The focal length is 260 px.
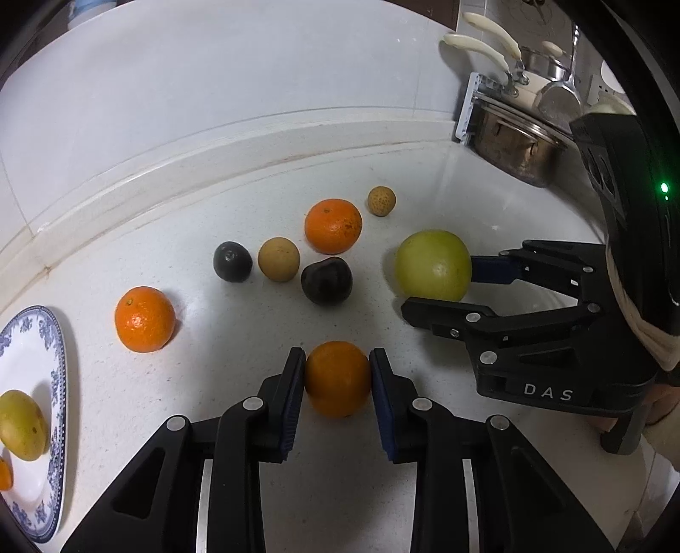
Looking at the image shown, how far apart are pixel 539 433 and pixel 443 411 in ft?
0.382

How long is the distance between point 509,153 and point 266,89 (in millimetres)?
417

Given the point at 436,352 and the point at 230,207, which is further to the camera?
the point at 230,207

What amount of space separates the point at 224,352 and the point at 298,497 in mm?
88

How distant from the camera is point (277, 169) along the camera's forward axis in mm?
283

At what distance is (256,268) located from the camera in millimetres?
181

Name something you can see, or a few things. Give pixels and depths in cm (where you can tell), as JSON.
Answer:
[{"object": "steel pot", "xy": [517, 147], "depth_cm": 33.5}, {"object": "blue-patterned plate", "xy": [58, 353]}, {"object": "white countertop", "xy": [425, 204], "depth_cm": 25.6}, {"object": "yellow-green fruit", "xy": [21, 426]}, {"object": "small orange", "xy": [338, 379], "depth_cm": 10.3}]

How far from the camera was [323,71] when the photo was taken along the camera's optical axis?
244 mm

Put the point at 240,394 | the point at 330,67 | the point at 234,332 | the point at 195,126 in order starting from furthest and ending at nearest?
the point at 330,67, the point at 195,126, the point at 234,332, the point at 240,394

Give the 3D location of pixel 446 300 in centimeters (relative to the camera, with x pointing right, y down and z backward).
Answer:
(5.7, 0.6, -12.9)

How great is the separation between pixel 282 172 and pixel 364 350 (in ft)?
0.754

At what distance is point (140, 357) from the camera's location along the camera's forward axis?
12.6 cm

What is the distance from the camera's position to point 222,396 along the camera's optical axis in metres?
0.121

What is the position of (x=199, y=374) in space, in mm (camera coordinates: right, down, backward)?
(-77, 48, -127)

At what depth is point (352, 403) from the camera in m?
0.104

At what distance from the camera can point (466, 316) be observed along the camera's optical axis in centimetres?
11.0

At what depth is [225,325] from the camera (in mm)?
149

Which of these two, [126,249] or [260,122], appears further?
[260,122]
